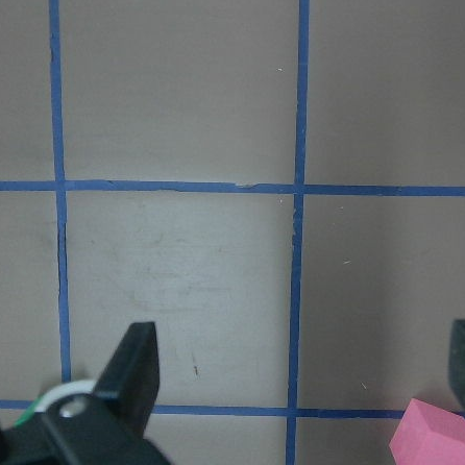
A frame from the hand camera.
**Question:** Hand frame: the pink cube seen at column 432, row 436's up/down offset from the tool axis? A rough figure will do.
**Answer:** 9 inches down

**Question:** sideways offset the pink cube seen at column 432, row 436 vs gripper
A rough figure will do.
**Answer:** 5 inches right

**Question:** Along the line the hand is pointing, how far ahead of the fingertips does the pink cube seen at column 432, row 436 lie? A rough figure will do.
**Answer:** 10 inches

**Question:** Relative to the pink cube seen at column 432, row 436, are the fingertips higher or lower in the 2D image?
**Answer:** higher

